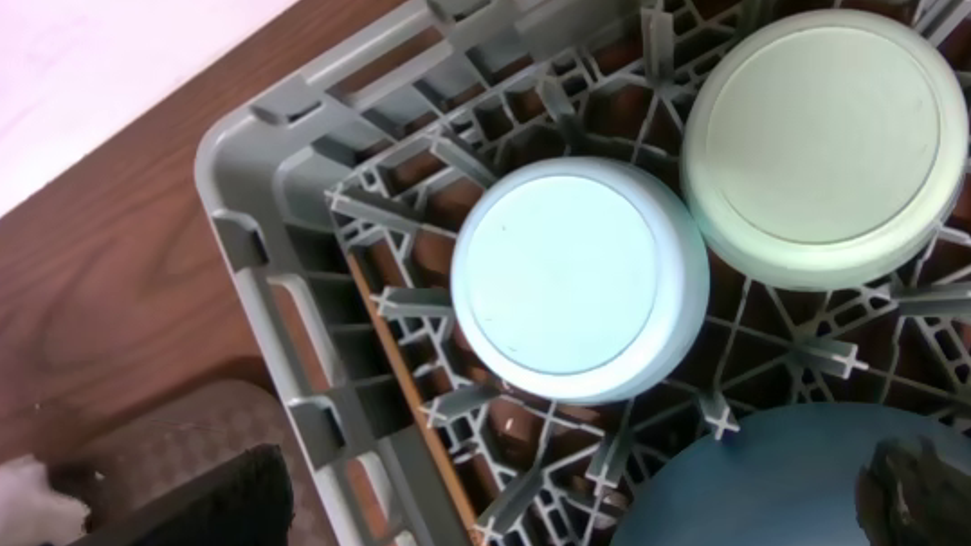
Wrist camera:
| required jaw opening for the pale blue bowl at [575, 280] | 107 mm |
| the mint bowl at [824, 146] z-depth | 216 mm |
